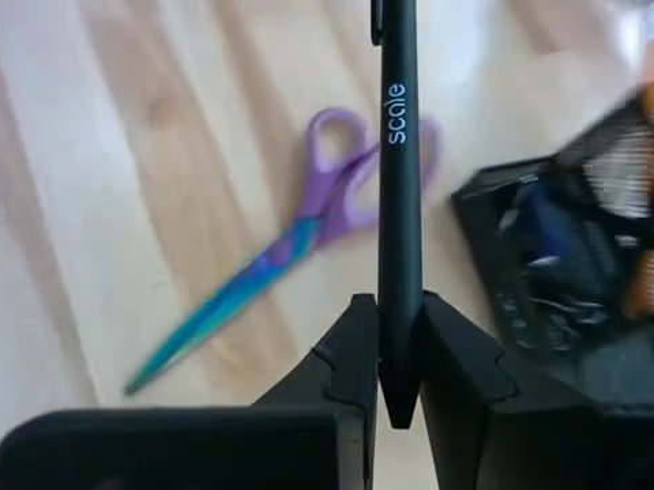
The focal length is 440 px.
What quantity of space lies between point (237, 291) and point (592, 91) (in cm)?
28.8

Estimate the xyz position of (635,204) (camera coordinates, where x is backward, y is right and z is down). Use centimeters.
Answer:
(-20.5, 15.2, -2.0)

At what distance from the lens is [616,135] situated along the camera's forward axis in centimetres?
20.7

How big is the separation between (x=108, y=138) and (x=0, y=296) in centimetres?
8.9

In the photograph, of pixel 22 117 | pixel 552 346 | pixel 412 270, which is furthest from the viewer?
pixel 22 117

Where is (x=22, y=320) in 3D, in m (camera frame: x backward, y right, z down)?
(-0.202, -0.132, 0.033)

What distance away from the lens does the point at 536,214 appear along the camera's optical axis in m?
0.229

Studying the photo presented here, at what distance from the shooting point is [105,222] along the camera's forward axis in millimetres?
222

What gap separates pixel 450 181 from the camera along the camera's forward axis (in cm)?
26.3

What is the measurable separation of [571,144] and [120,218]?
23.7cm

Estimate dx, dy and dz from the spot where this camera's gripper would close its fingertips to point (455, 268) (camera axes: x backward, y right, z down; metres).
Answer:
(-0.137, 0.054, -0.005)

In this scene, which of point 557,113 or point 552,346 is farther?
point 557,113

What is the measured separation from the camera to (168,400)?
0.201m

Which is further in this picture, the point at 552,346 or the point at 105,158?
the point at 105,158

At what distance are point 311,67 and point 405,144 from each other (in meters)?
0.190

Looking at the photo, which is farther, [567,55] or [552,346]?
[567,55]

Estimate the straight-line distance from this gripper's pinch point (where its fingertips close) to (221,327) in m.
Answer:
0.128

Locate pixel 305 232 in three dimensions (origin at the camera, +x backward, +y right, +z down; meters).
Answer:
(-0.230, -0.010, -0.007)

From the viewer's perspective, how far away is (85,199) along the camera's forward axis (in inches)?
8.80

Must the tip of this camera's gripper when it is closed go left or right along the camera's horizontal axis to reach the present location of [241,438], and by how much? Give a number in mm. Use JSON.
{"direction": "left", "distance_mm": 26}

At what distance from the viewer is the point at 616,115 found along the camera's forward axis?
200mm

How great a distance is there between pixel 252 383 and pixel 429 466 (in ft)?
0.308

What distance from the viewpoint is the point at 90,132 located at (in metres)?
0.235

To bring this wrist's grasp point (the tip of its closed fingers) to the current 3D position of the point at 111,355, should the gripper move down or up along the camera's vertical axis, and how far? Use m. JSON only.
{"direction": "down", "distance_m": 0.031}

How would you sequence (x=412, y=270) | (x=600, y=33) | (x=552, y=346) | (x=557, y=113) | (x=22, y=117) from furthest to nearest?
1. (x=600, y=33)
2. (x=557, y=113)
3. (x=22, y=117)
4. (x=552, y=346)
5. (x=412, y=270)

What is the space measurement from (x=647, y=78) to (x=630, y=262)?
91 millimetres

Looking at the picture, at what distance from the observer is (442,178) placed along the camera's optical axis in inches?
10.34
